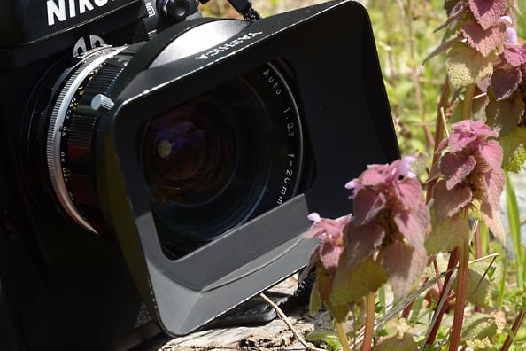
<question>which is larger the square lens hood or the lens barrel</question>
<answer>square lens hood</answer>
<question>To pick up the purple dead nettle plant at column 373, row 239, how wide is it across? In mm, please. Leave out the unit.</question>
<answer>36</answer>
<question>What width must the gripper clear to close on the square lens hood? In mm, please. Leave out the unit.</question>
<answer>89</answer>
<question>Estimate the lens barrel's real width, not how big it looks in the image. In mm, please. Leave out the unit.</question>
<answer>61</answer>
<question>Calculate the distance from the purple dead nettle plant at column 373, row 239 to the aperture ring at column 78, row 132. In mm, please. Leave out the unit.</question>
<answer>119</answer>
